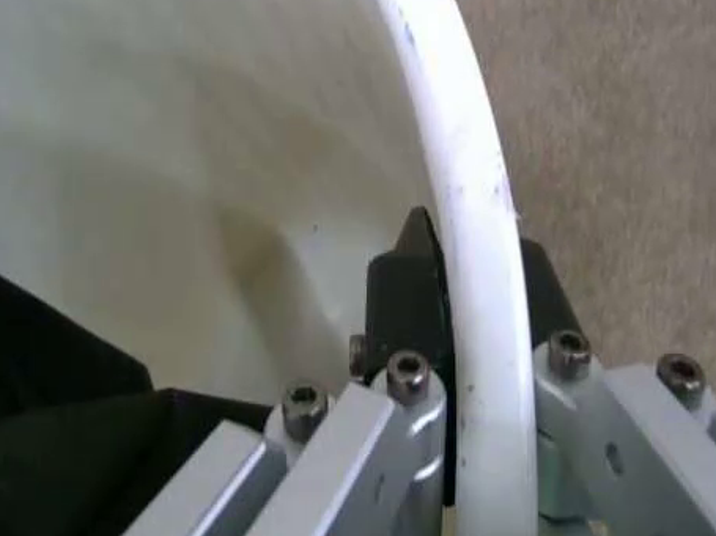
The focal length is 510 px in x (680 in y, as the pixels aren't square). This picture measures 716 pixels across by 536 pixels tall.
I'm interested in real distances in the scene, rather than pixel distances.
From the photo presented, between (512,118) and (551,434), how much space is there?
0.998 feet

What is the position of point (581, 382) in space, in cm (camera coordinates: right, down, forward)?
(3.9, 1.5, 8.7)

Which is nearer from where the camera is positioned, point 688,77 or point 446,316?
point 446,316

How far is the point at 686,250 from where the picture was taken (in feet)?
1.03

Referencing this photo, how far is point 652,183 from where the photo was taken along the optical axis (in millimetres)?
327

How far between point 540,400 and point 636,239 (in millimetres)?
281

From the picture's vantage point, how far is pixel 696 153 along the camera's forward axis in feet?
1.05

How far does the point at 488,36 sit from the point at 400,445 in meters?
0.35

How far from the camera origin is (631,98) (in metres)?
0.34

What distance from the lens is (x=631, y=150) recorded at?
334mm

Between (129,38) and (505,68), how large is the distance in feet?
0.91

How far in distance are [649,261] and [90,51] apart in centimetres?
32.0

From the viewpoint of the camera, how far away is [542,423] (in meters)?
0.09

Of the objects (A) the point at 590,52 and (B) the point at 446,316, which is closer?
(B) the point at 446,316

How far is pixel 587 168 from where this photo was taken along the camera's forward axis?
13.50 inches

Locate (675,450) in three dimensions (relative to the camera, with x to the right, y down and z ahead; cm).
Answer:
(4.3, 1.8, 6.7)

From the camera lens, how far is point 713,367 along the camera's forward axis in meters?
0.30

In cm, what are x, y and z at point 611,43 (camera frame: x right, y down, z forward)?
(18.1, -12.0, 34.9)

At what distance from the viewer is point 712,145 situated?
0.32 metres

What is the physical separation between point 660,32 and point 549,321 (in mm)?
324
